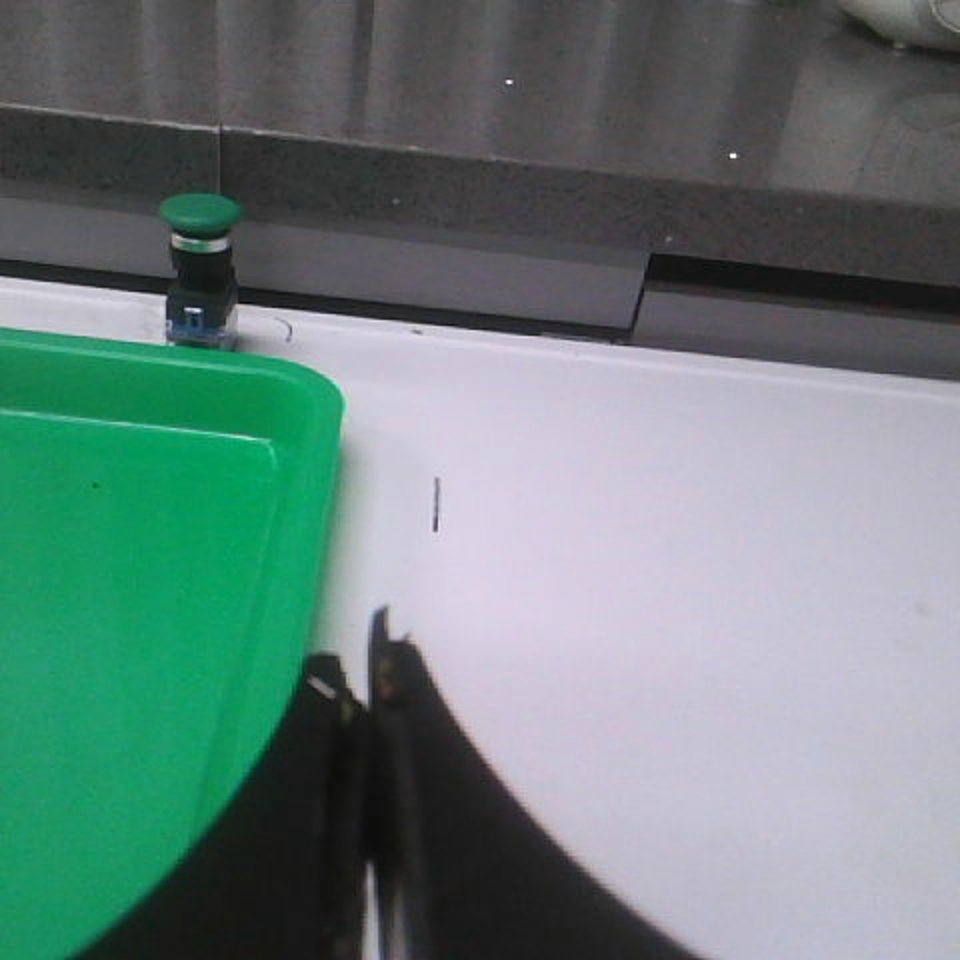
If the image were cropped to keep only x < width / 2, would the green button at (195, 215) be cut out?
no
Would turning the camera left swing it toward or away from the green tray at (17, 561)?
toward
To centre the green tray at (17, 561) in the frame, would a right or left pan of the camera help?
left
